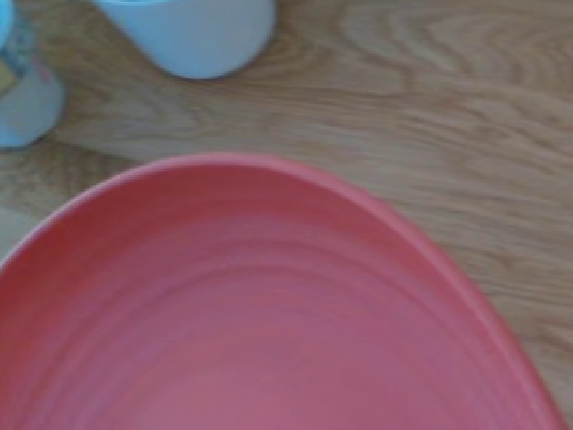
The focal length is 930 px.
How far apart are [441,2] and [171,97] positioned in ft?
0.59

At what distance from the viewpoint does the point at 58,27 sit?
652mm

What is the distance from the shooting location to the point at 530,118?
51.8cm

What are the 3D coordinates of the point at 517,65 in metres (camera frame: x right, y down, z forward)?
(0.135, -0.087, 0.533)

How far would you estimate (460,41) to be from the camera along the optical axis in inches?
21.73

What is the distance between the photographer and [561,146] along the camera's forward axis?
0.51m

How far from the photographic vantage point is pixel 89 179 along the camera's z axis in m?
0.59

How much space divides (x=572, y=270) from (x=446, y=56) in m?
0.15

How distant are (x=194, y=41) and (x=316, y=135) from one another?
89 mm

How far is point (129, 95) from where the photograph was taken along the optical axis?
0.61 meters

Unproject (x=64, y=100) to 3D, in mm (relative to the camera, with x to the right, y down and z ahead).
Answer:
(-143, -75, 626)

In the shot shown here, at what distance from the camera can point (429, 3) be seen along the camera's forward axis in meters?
0.57

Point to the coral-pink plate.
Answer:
(246,387)

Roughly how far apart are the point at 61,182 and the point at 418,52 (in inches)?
9.28

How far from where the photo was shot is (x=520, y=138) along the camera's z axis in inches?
20.25
